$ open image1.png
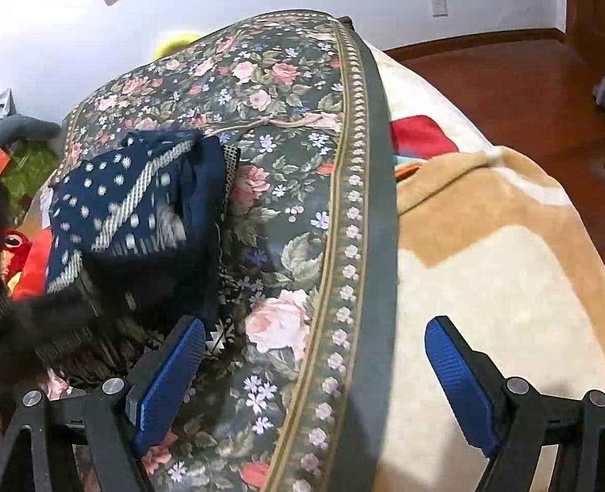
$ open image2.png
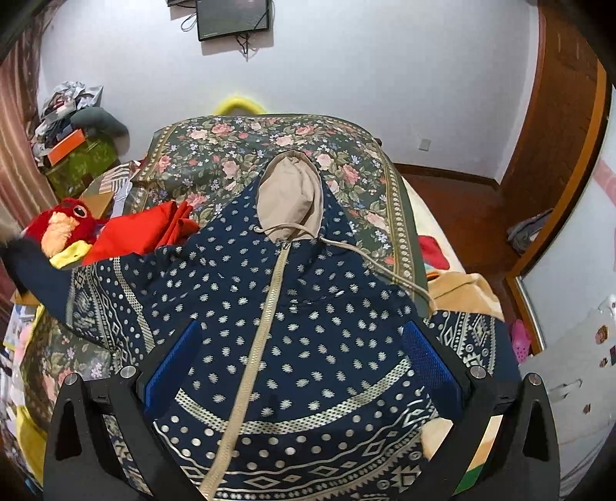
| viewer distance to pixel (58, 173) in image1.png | 21.3 in |
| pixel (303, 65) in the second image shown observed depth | 39.8 in |
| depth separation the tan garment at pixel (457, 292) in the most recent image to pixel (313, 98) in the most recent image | 33.5 in |
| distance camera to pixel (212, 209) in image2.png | 17.7 in |
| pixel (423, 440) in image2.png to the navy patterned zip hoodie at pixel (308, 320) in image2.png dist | 8.4 in |
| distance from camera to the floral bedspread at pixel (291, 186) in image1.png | 12.5 in |
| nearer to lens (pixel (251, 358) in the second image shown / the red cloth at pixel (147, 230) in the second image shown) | pixel (251, 358) in the second image shown |
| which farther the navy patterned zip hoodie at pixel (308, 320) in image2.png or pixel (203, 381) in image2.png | the navy patterned zip hoodie at pixel (308, 320) in image2.png |
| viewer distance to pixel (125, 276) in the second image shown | 11.7 in |
